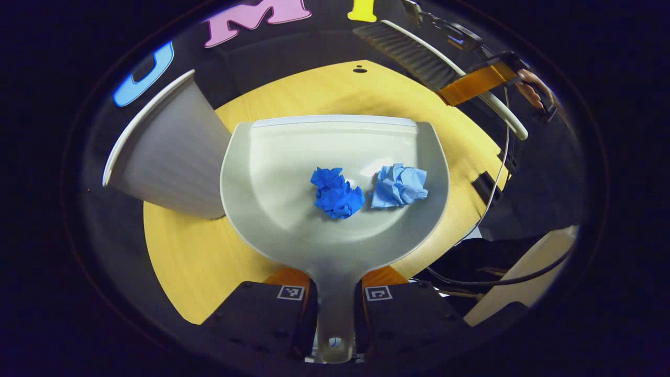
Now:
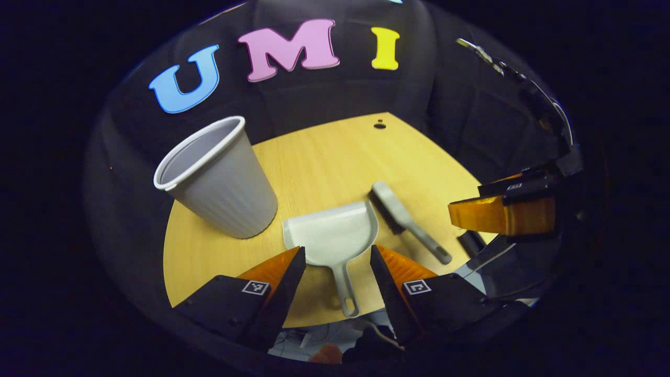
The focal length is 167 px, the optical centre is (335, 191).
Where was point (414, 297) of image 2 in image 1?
on the gripper
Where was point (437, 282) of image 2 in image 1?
on the gripper
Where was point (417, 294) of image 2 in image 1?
on the gripper
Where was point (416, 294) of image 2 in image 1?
on the gripper
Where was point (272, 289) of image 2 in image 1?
on the gripper
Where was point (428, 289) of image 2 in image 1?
on the gripper
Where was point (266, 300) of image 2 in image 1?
on the gripper
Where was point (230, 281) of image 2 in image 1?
on the gripper
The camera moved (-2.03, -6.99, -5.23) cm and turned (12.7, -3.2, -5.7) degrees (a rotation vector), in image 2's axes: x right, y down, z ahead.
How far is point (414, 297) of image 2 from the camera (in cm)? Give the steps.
Same point in image 1: it moves with the camera, so can't triangulate
Depth: about 5.9 cm
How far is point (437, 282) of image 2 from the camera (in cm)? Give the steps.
Same point in image 1: it moves with the camera, so can't triangulate
Depth: about 6.6 cm
